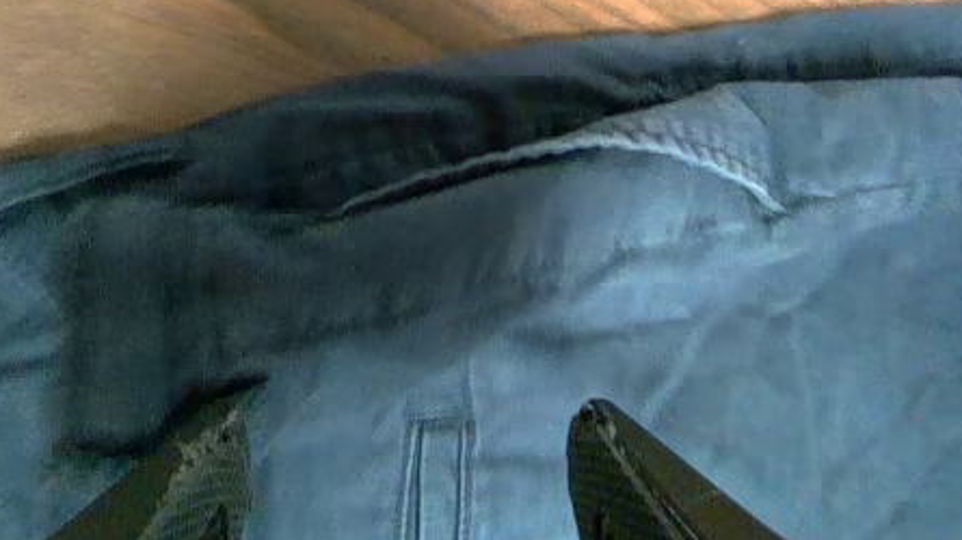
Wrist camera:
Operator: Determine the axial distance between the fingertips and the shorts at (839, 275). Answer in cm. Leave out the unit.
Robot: 15.3
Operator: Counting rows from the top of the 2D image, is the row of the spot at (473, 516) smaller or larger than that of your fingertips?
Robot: larger
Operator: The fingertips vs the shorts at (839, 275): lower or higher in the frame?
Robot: lower
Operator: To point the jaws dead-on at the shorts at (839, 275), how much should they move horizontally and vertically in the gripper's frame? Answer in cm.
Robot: right by 16.3 and down by 7.3
